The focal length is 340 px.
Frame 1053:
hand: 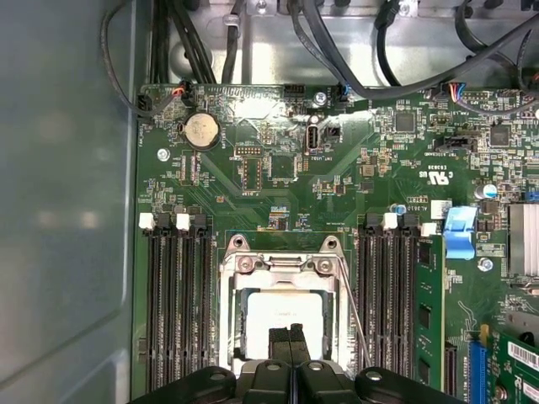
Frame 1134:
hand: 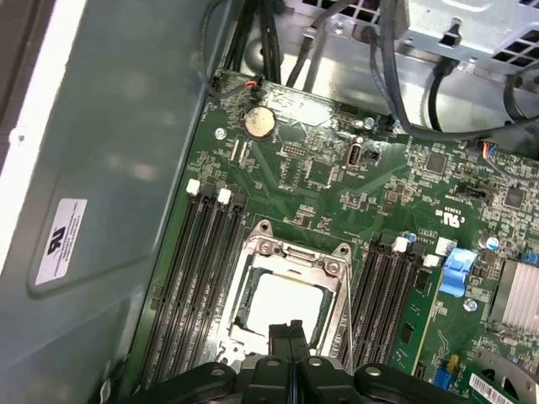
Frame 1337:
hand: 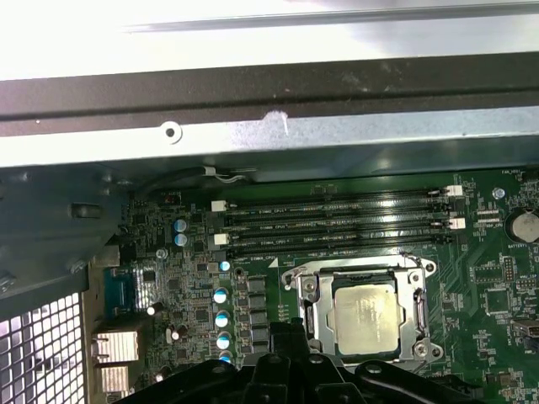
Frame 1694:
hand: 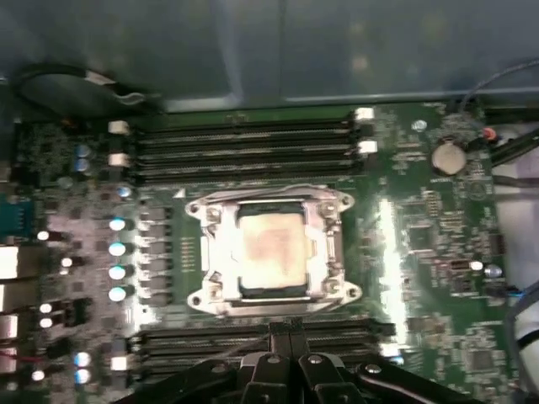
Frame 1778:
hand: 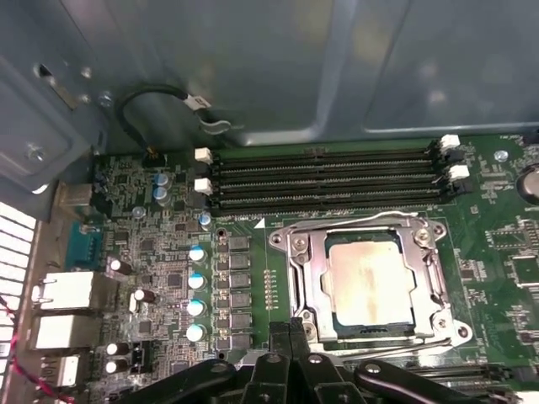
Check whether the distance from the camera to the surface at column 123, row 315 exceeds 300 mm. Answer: no
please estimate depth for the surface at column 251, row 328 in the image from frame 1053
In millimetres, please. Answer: It's 190 mm away.
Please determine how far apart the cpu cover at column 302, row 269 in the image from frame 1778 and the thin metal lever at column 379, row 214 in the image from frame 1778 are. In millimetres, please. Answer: Somewhere around 56 mm.
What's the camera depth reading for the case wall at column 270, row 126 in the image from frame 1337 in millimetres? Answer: 72 mm from the camera.
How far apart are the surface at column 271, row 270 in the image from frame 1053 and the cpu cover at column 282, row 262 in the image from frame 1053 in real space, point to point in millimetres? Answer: Somewhere around 8 mm.
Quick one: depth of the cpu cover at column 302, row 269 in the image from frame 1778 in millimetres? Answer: Somewhere near 182 mm.
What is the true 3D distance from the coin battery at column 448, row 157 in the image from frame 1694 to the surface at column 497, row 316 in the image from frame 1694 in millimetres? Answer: It's about 101 mm.
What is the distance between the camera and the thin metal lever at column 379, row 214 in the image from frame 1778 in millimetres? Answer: About 194 mm.
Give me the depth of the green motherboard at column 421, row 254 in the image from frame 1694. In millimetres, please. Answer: Close to 204 mm.
